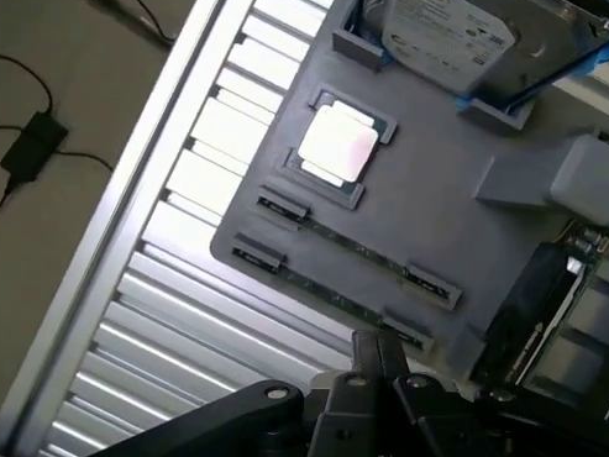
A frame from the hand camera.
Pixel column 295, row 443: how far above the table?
23.8 centimetres.

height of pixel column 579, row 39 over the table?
14.1 centimetres.

